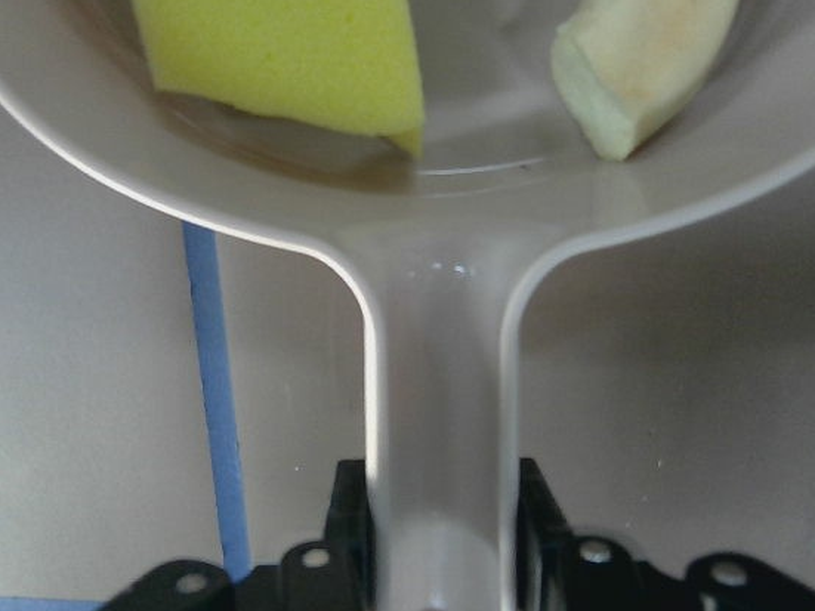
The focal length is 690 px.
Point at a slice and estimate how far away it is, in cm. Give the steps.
Position in the image: (312, 48)
Endpoints: (150, 64), (417, 64)
Size in the image = 417 − 150 = 267 px
Physical size ≈ 6.6 cm
Depth = focal length × physical size / size in the image = 690 × 6.6 / 267 = 17.1 cm
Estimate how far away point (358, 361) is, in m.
0.214
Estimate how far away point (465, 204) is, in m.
0.180
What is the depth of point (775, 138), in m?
0.147
